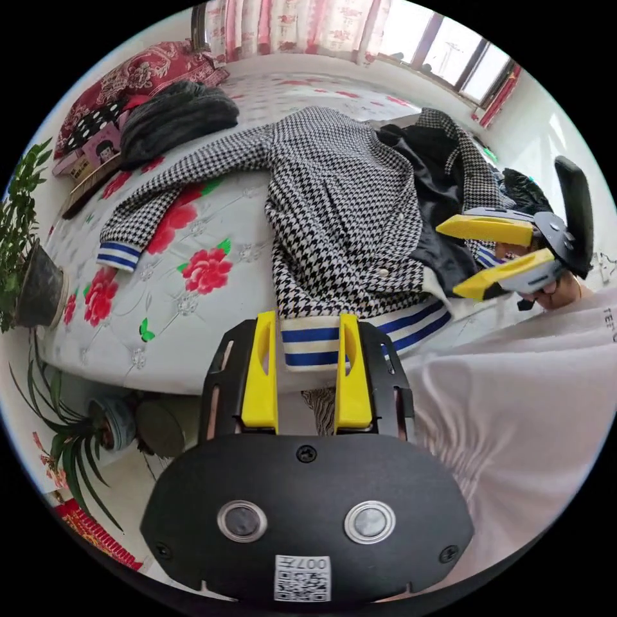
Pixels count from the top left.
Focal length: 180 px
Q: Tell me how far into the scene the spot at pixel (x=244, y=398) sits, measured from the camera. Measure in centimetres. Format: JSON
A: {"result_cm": 6.9}
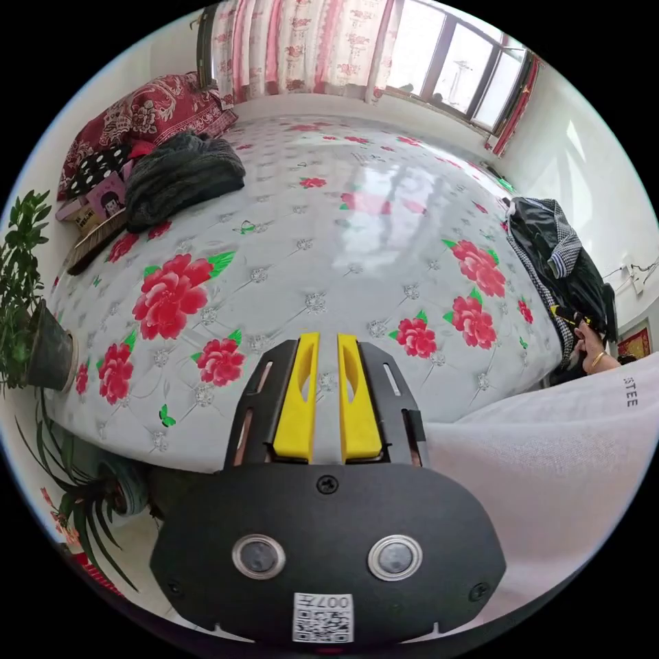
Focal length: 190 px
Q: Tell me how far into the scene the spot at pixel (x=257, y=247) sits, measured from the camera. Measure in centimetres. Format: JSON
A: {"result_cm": 33.7}
